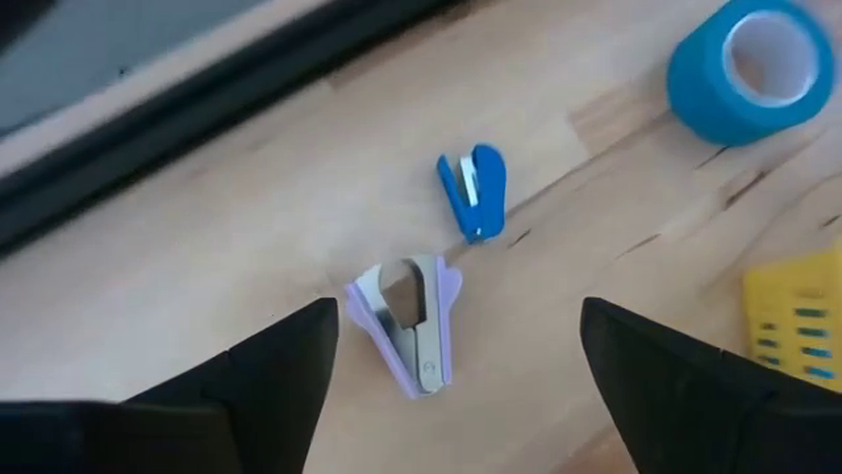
[request] If the camera were pointing due north, would the small blue stapler at (474, 191) be west or east of the tape roll at (757, 66)?
[reply] West.
[request] Compared with the lilac staple remover at (411, 321), which side edge of the frame is the tape roll at (757, 66) closer to, left or right?
[reply] Right.
